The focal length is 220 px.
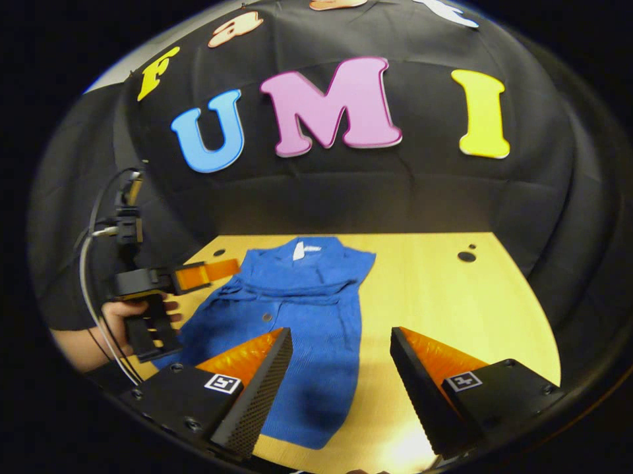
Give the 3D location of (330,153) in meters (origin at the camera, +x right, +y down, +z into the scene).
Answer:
(0.034, -0.265, 0.545)

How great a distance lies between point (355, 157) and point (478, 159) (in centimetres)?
35.4

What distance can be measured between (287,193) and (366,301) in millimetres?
456

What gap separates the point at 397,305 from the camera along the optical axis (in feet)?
1.249

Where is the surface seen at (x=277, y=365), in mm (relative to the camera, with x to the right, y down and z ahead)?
(-26, 87, 103)

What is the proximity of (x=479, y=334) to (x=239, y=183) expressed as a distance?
831mm

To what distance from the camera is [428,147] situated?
44.7 centimetres

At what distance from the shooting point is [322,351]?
307 mm

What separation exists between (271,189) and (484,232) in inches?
29.26

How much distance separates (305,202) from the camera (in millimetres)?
677

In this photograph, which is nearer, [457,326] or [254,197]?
[457,326]

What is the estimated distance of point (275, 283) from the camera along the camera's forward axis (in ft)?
1.695

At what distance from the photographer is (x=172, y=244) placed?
34.54 inches

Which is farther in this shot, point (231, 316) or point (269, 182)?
point (269, 182)

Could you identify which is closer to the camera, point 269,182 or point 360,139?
point 360,139

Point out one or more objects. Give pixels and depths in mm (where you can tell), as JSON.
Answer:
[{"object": "cable", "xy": [83, 274]}, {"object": "table", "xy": [449, 302], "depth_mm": 348}, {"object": "shirt", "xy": [304, 295], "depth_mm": 445}, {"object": "black cloth wall", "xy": [370, 197], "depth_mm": 601}]

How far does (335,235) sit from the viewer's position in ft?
2.366

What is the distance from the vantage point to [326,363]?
0.926ft
